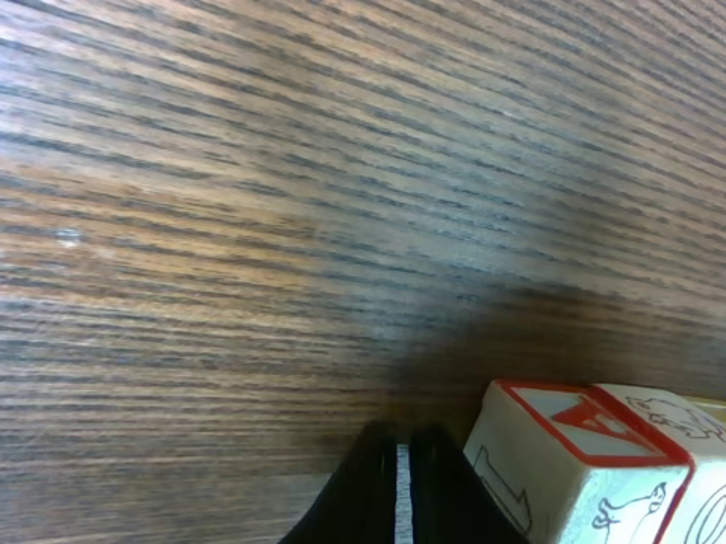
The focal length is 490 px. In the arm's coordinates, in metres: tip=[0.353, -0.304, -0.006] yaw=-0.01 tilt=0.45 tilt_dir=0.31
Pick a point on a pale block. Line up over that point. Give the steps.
Pale block: pixel (581, 478)
Going straight down, the gripper lands at: (392, 425)
Error right in the picture ≈ 0.020 m
Error up in the picture ≈ 0.006 m, after correcting for the viewing angle (in raw pixels, the point is below the landing spot)
Picture right, in the arm's axes = (cos(yaw), sin(yaw)) = (cos(-0.01), sin(-0.01)) = (1.000, -0.010)
Picture up, in the arm's axes = (-sin(yaw), cos(yaw)) = (0.010, 1.000)
Move = error right * picture right + error up * picture up = 0.020 * (1.000, -0.010) + 0.006 * (0.010, 1.000) = (0.020, 0.006) m
Target = tip + move = (0.353, -0.304) + (0.020, 0.006) = (0.373, -0.298) m
Length of the move = sqrt(0.020^2 + 0.006^2) = 0.021 m
Lined up to begin with (within 0.02 m)? 0.021 >= 0.02, so no
